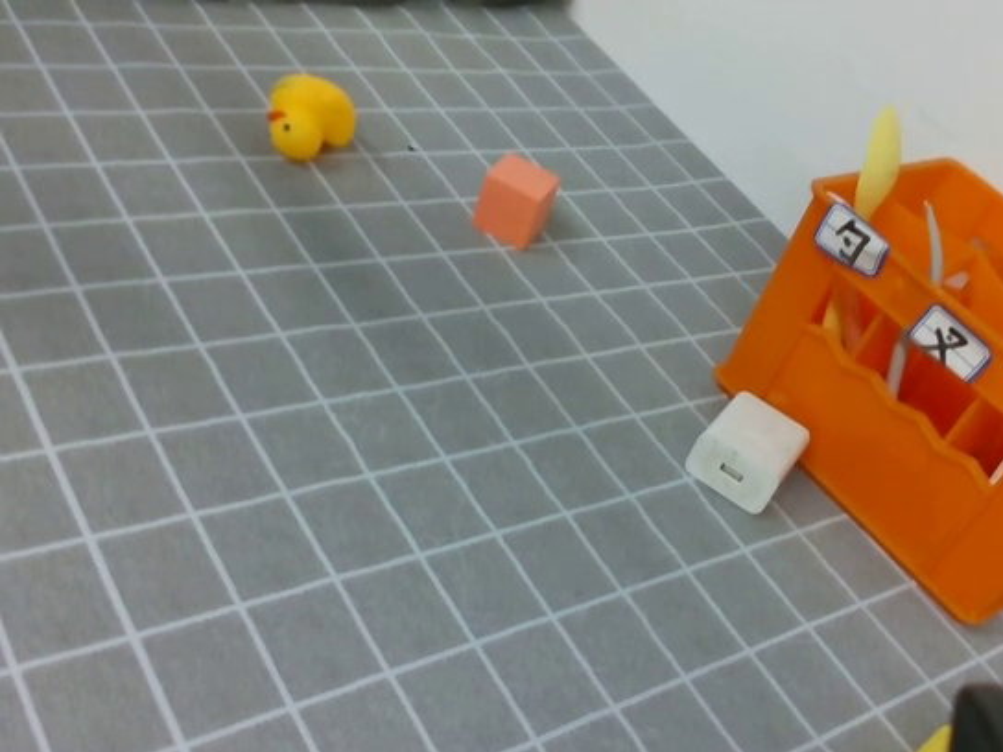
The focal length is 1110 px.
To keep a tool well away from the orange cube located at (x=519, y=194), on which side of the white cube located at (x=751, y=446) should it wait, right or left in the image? Right
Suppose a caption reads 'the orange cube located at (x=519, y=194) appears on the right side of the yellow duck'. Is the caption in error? No
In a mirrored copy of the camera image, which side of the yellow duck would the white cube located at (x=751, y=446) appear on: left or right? Left
